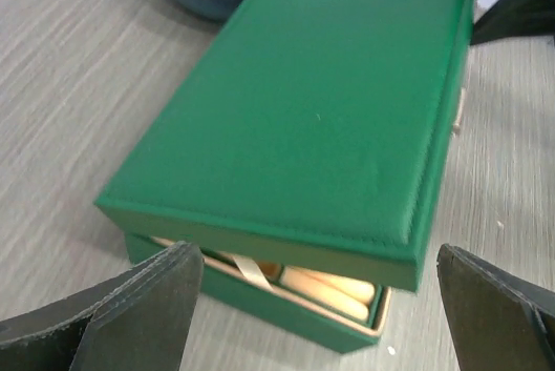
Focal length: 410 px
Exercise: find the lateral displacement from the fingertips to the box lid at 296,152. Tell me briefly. 1.3 centimeters left or so.
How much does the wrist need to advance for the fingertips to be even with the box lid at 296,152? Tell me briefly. 7.5 centimeters more.
